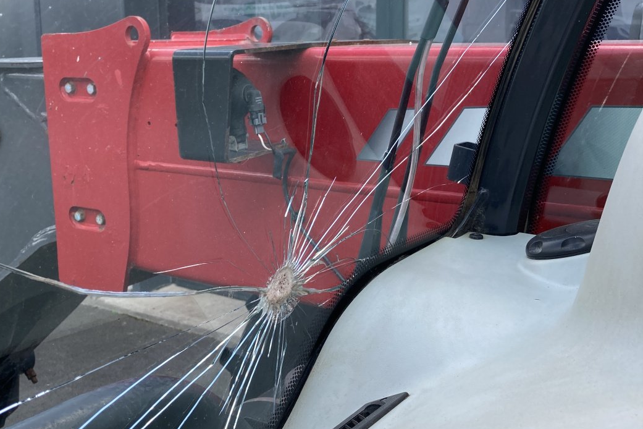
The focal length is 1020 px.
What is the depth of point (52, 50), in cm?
127.9
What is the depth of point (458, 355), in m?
1.056
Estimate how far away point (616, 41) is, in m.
1.219
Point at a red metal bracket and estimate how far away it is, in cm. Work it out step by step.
Pixel: (92, 146)
Endpoints: (91, 285), (97, 29)
Size in pixels = √((97 - 91)² + (285 - 29)²) = 256 px
Real size ≈ 33.5 cm
Distance from the camera = focal length × real size / size in pixels = 1020 × 33.5 / 256 = 133.5 cm
